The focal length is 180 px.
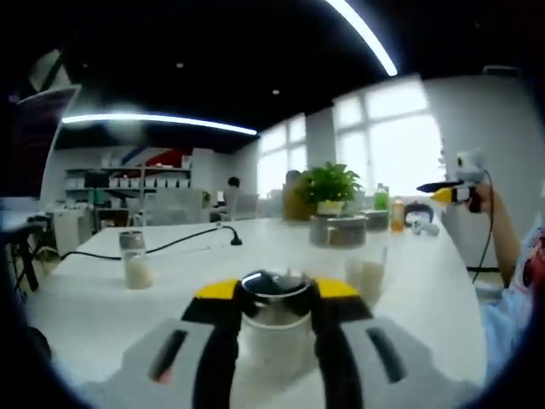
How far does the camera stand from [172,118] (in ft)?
9.101

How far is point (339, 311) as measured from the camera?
7.3 centimetres

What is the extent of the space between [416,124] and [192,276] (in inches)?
108.14

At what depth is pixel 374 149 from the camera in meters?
2.258

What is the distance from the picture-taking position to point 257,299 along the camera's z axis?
0.277 feet

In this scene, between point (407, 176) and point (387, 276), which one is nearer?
point (387, 276)

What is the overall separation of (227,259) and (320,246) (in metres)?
0.300

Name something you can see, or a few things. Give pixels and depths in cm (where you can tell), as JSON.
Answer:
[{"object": "white table", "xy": [170, 290], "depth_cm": 21.5}, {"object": "black cable", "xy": [176, 241]}, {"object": "clear seasoning bottle", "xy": [274, 328]}]

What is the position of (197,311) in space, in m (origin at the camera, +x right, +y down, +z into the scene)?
(-0.041, 0.056, 0.072)

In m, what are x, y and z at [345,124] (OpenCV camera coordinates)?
(1.132, -1.289, 2.611)

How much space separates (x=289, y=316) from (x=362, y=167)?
2743 millimetres

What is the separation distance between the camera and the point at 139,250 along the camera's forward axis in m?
0.203

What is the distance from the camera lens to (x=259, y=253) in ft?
1.470

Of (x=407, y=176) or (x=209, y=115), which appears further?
(x=209, y=115)

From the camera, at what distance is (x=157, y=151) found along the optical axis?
4.169 meters

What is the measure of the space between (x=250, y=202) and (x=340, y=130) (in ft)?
6.218

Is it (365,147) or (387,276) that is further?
(365,147)

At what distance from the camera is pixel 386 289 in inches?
8.29
